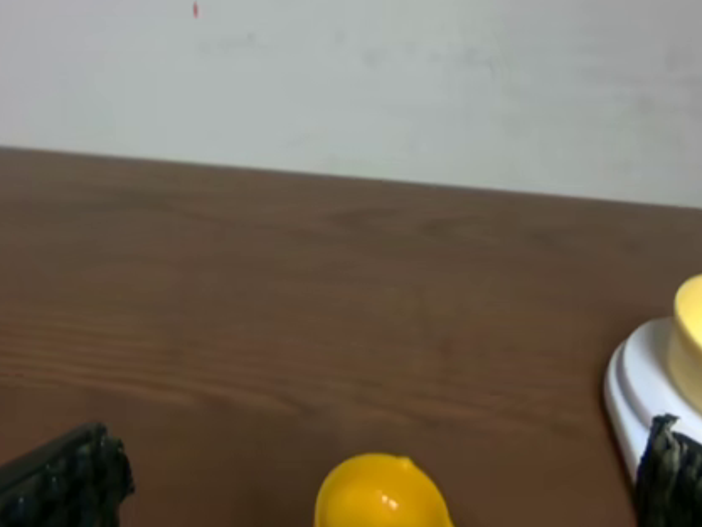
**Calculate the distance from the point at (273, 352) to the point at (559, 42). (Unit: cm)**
40.9 cm or so.

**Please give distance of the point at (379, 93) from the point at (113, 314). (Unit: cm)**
Close to 33.9 cm.

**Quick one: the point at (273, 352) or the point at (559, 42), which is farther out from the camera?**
The point at (559, 42).

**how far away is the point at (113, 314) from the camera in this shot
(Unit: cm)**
Maybe 41.3 cm.

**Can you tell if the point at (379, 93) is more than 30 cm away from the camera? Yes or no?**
yes

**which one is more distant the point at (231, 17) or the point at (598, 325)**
The point at (231, 17) sits farther back.

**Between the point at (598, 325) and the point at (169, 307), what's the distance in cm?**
roughly 33.5 cm

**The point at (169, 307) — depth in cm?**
It's about 42.1 cm away.

